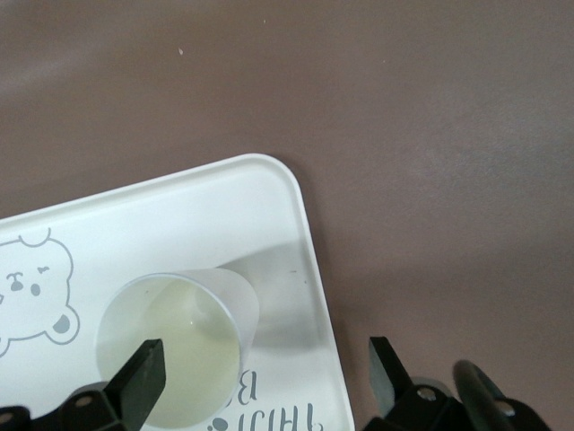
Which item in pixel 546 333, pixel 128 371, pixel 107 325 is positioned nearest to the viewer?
pixel 128 371

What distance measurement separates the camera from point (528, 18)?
0.222 meters

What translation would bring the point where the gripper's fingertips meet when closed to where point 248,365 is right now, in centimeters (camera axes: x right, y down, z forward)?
(-1.8, 4.7, 8.4)

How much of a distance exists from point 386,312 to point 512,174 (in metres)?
0.123

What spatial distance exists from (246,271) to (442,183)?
0.147 meters

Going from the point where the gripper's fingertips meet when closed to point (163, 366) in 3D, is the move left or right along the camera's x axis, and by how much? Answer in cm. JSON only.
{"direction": "left", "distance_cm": 4.3}

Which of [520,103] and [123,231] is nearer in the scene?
[520,103]

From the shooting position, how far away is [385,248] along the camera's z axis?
23.6 centimetres

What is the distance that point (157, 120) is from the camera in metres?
0.257

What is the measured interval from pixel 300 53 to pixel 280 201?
105 mm

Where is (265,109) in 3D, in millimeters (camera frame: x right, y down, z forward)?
(-17, -76, 246)

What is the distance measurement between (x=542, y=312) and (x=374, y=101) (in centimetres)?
17.7

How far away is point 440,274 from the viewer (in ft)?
0.758

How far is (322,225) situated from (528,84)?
16.2cm

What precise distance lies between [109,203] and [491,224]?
27.1cm

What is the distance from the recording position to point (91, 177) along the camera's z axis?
10.42 inches

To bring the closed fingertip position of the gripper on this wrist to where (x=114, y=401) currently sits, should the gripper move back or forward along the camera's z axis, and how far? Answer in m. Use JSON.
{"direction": "back", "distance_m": 0.052}

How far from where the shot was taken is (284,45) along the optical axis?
9.58 inches

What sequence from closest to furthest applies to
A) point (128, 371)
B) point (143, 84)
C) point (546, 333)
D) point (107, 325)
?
1. point (128, 371)
2. point (107, 325)
3. point (546, 333)
4. point (143, 84)

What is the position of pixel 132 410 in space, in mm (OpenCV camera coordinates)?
(-54, 67, 119)

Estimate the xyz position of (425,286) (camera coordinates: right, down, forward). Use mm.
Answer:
(92, 47, 233)

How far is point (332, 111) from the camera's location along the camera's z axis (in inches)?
9.43

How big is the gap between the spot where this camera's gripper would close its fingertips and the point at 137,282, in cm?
7.5

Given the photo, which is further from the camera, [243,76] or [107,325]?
[243,76]

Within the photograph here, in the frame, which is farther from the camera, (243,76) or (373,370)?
(243,76)

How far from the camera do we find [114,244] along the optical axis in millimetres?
261

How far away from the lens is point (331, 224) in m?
0.241
